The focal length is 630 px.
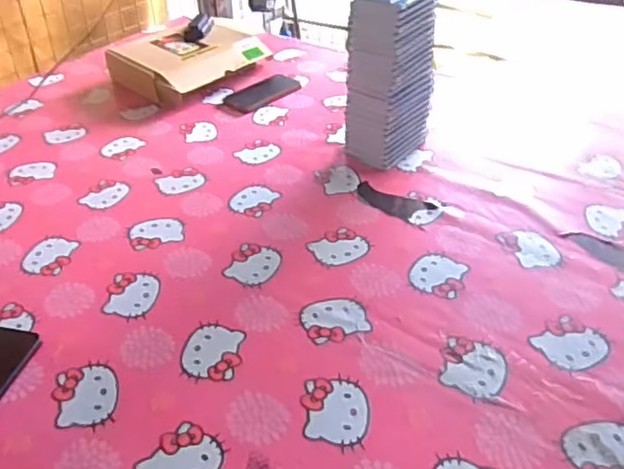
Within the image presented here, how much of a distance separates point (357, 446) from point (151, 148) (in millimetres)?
699

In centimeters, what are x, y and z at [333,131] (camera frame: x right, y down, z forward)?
(4.0, -20.1, 117.6)

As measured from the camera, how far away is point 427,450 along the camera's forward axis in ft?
2.15

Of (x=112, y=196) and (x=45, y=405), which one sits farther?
(x=112, y=196)

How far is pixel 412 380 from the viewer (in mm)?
723

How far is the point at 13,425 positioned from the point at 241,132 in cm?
65.9

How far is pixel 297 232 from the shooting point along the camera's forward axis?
3.073 ft

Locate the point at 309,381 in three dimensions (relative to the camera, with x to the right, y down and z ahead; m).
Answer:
(-0.004, 0.161, 0.725)

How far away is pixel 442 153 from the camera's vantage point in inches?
43.60

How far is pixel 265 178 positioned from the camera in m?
1.05

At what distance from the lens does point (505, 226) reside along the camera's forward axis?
933 millimetres

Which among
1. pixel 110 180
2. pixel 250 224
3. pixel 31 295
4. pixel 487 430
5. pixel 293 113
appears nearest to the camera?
pixel 487 430

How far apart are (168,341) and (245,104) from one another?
648 mm

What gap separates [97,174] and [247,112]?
333 mm

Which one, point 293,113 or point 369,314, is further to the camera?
point 293,113

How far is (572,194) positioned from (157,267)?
64.6 cm

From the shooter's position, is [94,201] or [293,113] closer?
[94,201]

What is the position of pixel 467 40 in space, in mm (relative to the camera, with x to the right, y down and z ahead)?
(491, -619, 1931)

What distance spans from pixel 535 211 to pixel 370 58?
0.35 meters

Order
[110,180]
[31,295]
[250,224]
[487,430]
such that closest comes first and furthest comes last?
[487,430], [31,295], [250,224], [110,180]

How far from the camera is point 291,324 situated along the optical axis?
79.1 centimetres

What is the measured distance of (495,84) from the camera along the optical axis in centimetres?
196.2

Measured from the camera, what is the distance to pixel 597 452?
648mm
